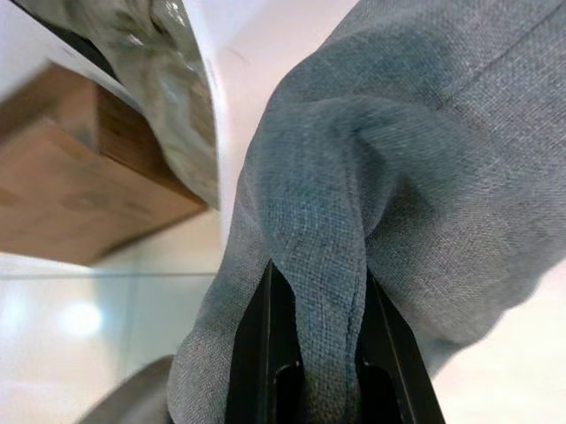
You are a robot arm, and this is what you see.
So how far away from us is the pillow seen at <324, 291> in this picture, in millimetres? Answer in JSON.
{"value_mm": 66}
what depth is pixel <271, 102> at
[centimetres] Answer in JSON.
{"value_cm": 9.3}
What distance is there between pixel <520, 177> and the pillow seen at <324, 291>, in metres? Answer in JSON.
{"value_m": 0.055}
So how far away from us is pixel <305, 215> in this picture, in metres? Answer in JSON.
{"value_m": 0.067}
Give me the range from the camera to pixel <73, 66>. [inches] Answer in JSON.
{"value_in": 27.2}
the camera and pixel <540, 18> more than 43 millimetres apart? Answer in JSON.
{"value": true}
